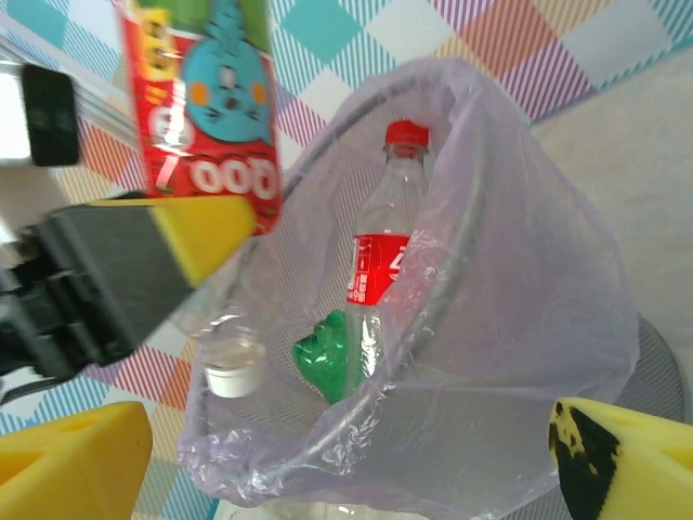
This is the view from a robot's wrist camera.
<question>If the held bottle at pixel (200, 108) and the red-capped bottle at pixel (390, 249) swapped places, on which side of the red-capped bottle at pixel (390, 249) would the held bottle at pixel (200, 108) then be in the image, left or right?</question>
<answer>right</answer>
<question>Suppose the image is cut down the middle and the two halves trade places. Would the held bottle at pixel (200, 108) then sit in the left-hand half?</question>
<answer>no</answer>
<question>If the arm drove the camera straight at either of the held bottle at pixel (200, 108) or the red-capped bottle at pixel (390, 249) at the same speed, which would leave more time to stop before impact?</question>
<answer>the red-capped bottle</answer>
